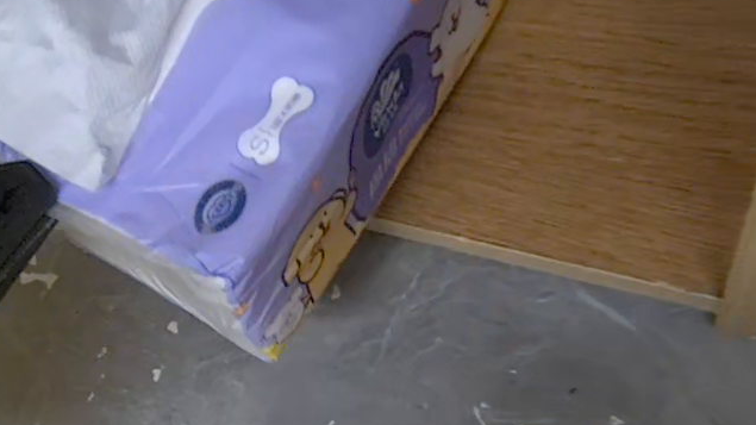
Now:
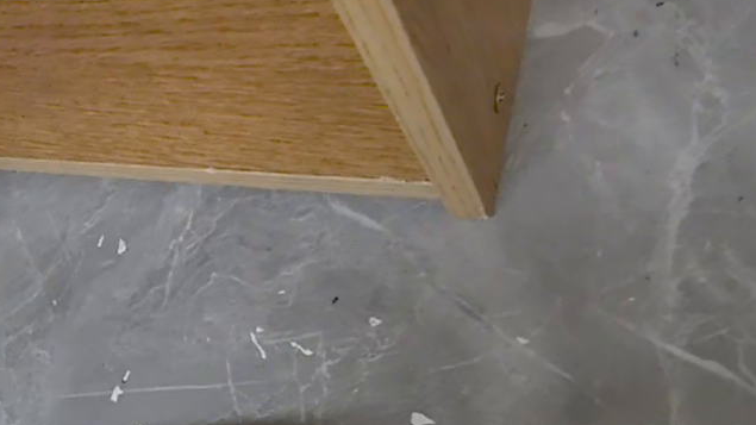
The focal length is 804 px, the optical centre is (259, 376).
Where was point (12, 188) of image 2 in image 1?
hidden
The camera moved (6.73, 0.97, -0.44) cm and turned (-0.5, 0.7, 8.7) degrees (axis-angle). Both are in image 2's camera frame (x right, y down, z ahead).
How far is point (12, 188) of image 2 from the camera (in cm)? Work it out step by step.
In image 1: hidden, so can't triangulate
Depth ≈ 30.8 cm
